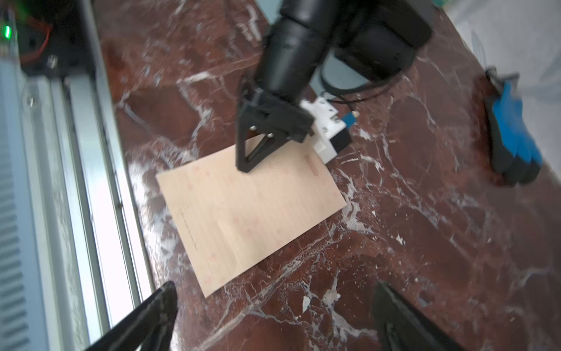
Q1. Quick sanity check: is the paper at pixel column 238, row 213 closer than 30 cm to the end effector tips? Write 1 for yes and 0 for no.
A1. 1

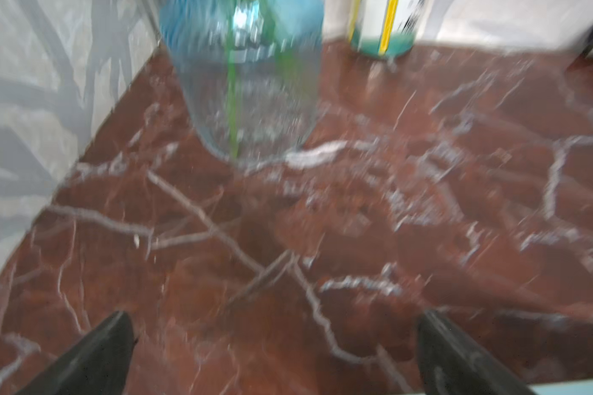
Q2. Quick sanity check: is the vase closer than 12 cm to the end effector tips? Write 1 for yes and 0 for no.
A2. 0

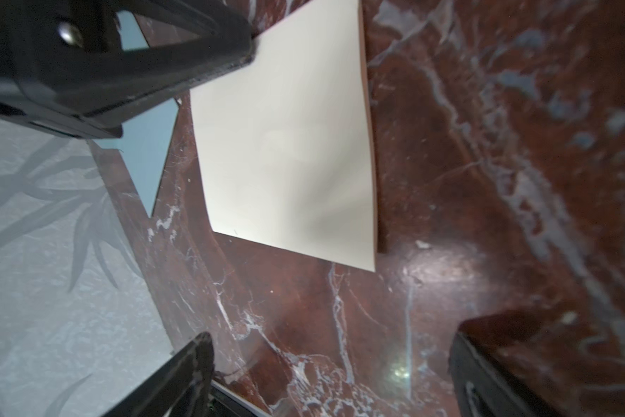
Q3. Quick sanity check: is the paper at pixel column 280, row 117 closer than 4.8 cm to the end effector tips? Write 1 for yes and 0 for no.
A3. 0

